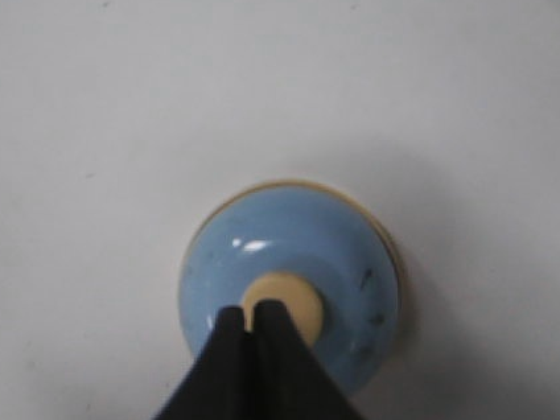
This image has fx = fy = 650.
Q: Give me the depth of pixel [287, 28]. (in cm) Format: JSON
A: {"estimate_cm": 20}
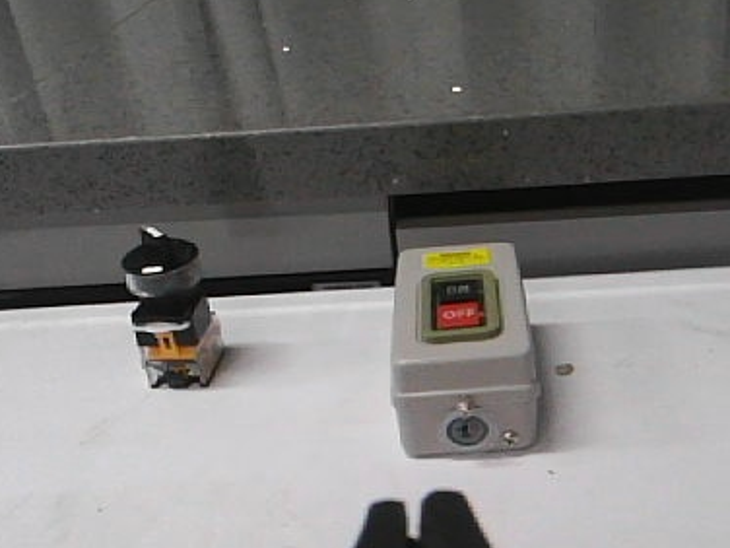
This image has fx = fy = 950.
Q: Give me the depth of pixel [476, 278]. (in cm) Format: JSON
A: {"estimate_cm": 42}
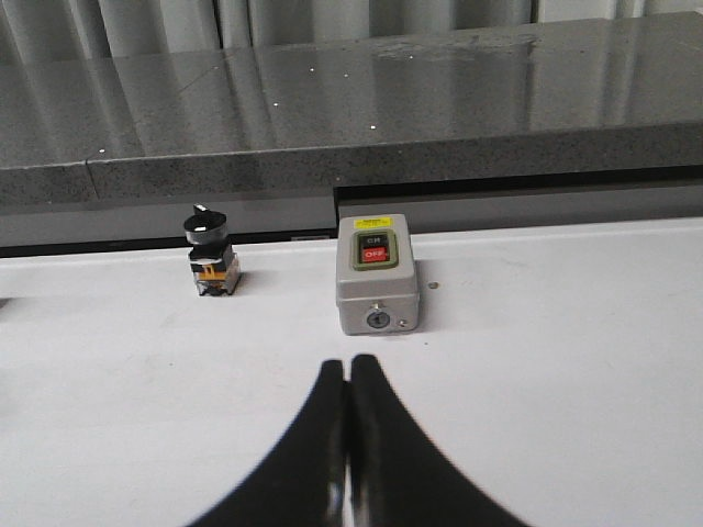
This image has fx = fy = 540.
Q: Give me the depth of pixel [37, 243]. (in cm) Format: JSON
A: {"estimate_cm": 55}
